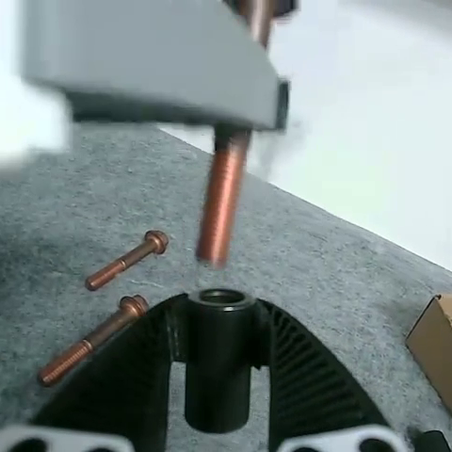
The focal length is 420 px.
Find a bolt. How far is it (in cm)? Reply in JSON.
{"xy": [132, 306], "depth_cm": 26.9}
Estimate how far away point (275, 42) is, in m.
0.438
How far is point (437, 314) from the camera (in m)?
0.300
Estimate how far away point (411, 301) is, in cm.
38.2
